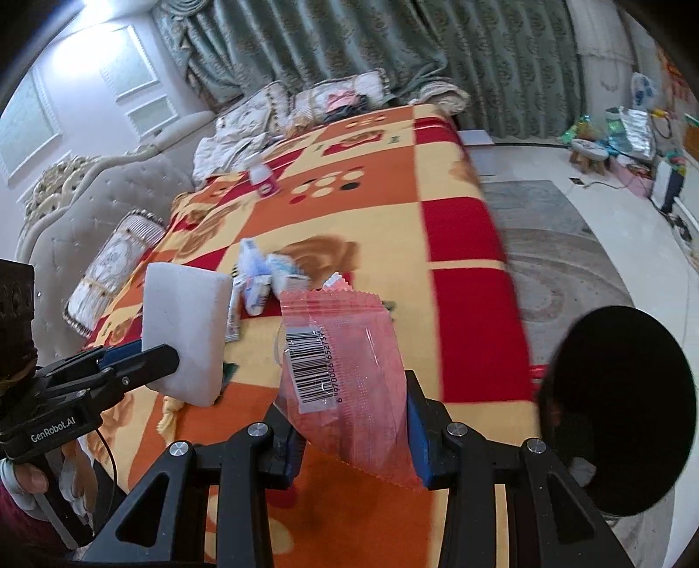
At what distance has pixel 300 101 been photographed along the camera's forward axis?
134.9 cm

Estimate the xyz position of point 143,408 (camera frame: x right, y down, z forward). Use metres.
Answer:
(-0.284, 0.134, 0.269)

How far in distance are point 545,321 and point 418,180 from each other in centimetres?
58.6

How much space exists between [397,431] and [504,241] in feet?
3.327

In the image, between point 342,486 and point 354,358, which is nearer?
point 354,358

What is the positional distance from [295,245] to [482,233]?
24.3 centimetres

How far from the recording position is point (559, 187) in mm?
974

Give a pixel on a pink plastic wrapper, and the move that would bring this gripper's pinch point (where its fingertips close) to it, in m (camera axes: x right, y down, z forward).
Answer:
[349, 375], offset (-0.002, -0.016, -0.046)

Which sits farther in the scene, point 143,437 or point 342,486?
point 143,437

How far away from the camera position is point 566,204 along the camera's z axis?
0.886m

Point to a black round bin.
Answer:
(620, 441)

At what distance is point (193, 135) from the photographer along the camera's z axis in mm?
1439

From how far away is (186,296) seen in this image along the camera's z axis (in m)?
0.131

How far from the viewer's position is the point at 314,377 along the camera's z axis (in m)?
0.079

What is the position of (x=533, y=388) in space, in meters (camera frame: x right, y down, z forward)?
(0.136, 0.058, 0.162)

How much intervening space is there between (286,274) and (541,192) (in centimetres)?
134.6

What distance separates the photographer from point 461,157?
1.344ft

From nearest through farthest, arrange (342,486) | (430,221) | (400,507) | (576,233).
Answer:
(400,507) → (342,486) → (430,221) → (576,233)

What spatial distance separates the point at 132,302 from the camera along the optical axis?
628 millimetres
